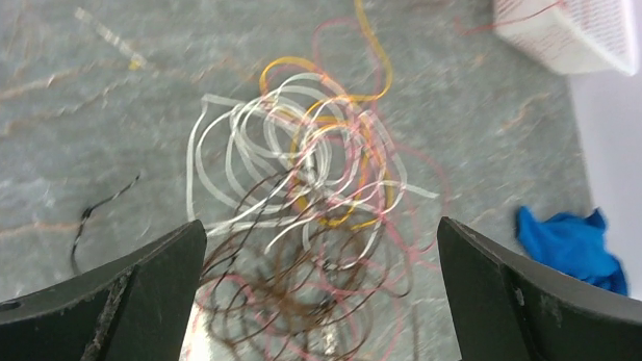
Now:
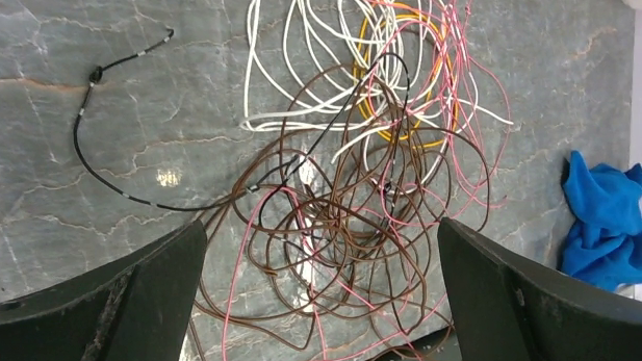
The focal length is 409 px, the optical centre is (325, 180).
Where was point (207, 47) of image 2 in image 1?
[168, 180]
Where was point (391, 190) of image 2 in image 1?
[332, 266]
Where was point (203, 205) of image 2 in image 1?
hidden
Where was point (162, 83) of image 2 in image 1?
[135, 211]
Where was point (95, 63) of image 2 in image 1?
[86, 206]
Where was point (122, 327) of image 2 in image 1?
on the gripper
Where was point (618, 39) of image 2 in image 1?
[553, 101]
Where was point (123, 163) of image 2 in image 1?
hidden
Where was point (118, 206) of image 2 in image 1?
hidden
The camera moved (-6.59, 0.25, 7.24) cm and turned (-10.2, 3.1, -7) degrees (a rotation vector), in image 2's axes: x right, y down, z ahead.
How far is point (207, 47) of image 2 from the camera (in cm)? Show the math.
Match in image 1: (168, 180)
Lens distortion: small
Without the rotation = (168, 180) rotated by (10.2, -3.1, 7) degrees = (144, 84)
Shift in x = 144 - 207 = -63 px
Pixels from centre = 144 - 325 = -181 px
Depth = (focal length × move right - pixels from centre × move ahead) / shift = (409 × (-6.59) - (-181) × 7.24) / (-63) = (-2695.31 - (-1310.44)) / (-63) = -1384.87 / (-63) = 22.0 cm
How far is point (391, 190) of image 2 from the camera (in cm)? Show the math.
Match in image 1: (332, 266)
Lens distortion: small
Without the rotation = (332, 266) rotated by (10.2, -3.1, 7) degrees = (304, 191)
Shift in x = 304 - 391 = -87 px
Pixels from centre = 304 - 325 = -21 px
Depth = (focal length × move right - pixels from centre × move ahead) / shift = (409 × (-6.59) - (-21) × 7.24) / (-87) = (-2695.31 - (-152.04)) / (-87) = -2543.27 / (-87) = 29.2 cm
